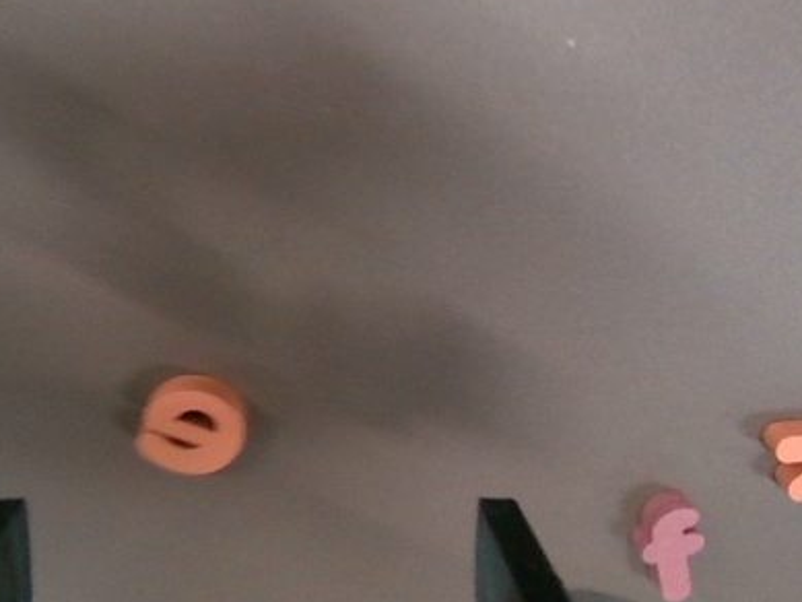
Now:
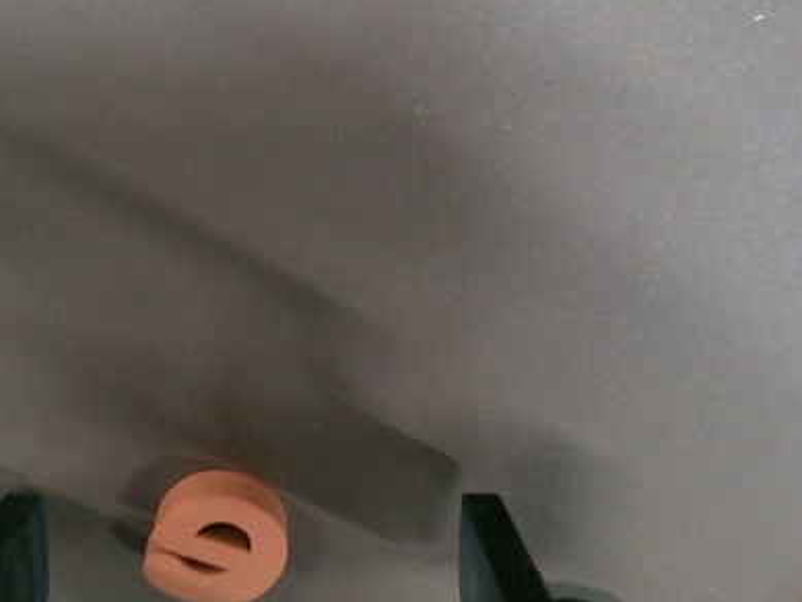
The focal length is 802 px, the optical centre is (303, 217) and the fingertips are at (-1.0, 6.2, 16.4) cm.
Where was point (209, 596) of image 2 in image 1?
[186, 465]
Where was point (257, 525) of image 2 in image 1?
[224, 414]
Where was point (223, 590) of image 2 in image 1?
[197, 461]
